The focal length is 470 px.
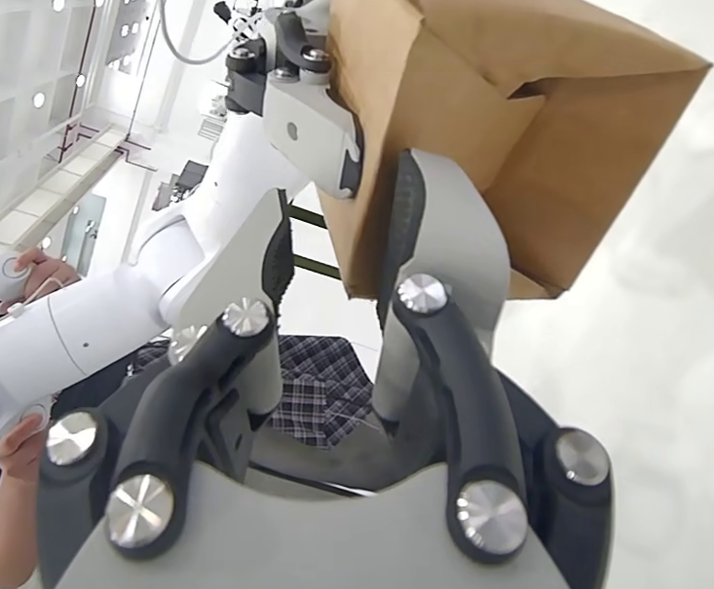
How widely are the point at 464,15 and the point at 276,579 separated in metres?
0.103

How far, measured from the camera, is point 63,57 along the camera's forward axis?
18.397 ft

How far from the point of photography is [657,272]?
34.1 centimetres

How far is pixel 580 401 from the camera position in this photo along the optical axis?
39.3cm

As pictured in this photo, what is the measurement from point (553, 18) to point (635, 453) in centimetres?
32.9

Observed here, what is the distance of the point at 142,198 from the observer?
6.375m

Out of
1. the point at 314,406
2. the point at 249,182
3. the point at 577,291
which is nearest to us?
the point at 249,182

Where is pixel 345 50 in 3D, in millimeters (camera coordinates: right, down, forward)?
(-4, -72, 127)

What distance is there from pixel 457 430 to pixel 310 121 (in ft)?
0.292

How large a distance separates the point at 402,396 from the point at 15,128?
7.216 meters

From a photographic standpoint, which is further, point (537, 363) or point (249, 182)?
point (537, 363)

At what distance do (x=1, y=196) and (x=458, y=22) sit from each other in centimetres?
724.5

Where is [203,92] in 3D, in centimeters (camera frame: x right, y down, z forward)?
(-224.0, -285.2, 612.1)

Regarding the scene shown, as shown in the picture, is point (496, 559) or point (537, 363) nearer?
point (496, 559)

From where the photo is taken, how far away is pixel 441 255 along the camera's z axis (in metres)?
0.091

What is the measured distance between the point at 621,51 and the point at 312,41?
3.84 inches

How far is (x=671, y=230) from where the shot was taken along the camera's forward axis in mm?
333

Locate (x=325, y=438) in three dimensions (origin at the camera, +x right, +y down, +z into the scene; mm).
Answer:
(-57, 233, 833)

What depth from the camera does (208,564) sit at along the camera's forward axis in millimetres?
61

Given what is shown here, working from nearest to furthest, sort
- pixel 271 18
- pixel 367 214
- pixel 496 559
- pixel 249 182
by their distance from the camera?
1. pixel 496 559
2. pixel 367 214
3. pixel 271 18
4. pixel 249 182

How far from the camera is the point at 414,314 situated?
8.2 cm

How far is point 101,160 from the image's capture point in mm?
6213

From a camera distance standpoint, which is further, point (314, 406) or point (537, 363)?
point (314, 406)
